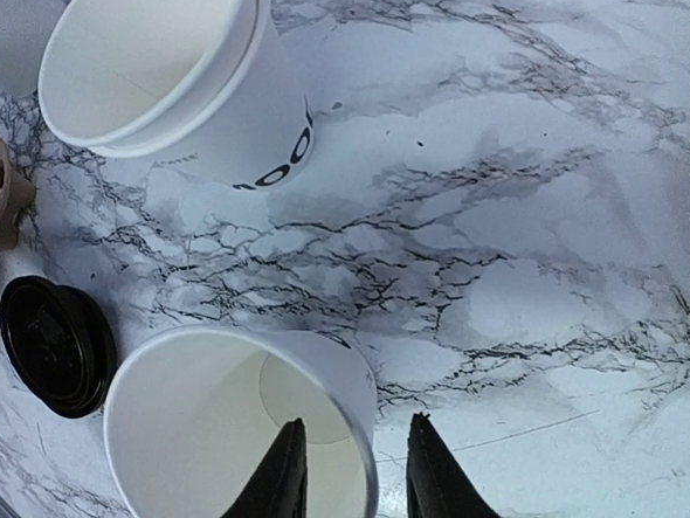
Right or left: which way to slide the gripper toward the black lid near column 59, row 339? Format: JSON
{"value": "left"}
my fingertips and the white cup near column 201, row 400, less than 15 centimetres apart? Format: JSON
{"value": true}
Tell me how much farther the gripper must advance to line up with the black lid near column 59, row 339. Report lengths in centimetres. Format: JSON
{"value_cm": 10.0}
